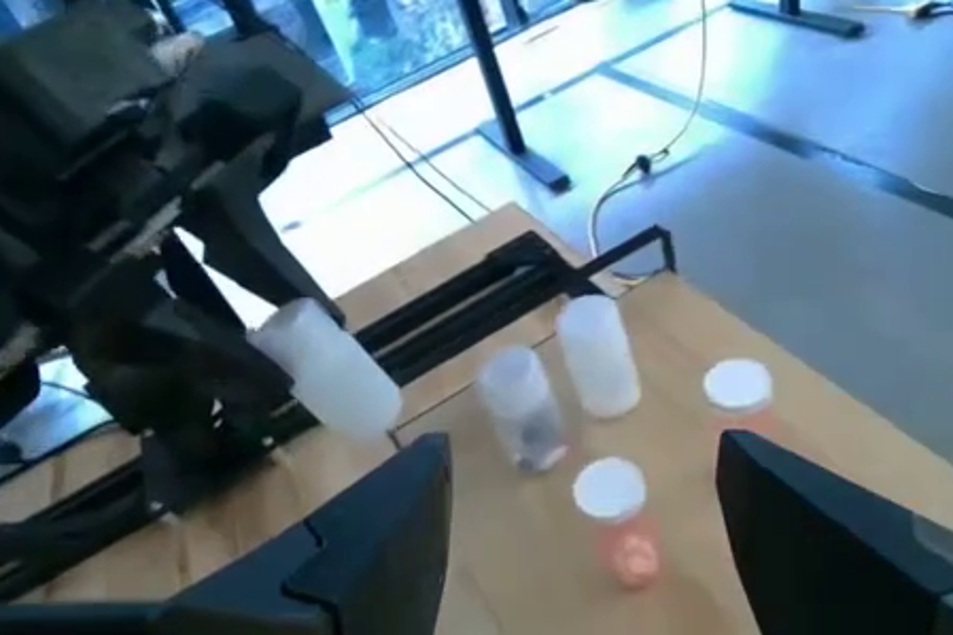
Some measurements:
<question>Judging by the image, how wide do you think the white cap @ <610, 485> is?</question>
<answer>27 mm</answer>
